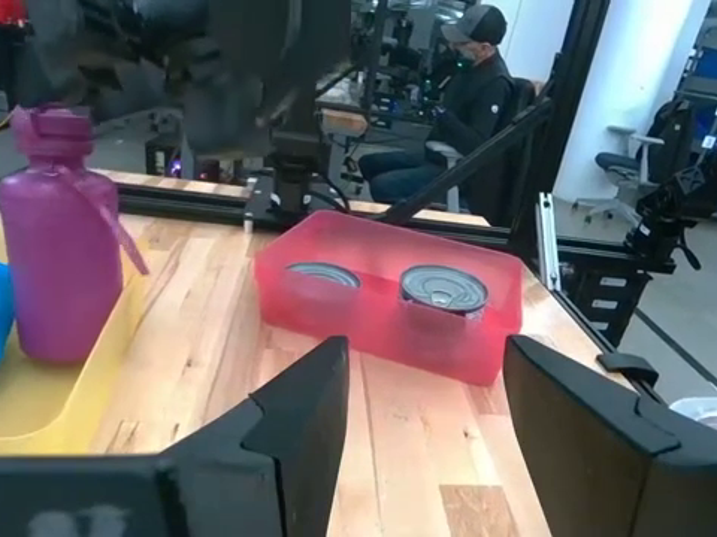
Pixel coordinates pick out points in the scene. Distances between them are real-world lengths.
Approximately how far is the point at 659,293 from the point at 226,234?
3058 mm

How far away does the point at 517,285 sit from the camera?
501 millimetres

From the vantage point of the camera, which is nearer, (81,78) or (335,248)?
(81,78)

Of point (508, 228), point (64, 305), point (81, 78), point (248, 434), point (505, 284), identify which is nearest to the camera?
point (248, 434)

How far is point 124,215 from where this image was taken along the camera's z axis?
26.95 inches

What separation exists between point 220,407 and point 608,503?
0.343 metres

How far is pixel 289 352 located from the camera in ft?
1.465

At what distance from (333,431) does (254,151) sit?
0.244m

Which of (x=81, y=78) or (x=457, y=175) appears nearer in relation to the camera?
(x=81, y=78)

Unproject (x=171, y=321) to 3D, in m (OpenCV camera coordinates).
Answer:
(-0.175, 0.050, 0.465)

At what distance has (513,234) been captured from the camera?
0.736 metres

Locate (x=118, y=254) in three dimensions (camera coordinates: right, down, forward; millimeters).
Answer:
(-177, -10, 369)

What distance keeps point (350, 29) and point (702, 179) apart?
70.3 cm

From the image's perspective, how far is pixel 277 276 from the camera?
0.458 meters

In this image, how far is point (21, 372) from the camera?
1.241ft

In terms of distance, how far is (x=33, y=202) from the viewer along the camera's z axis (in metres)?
0.317

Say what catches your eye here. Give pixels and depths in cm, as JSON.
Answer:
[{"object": "bottle", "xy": [59, 237], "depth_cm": 33.2}]

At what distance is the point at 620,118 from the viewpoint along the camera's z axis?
3.554 meters
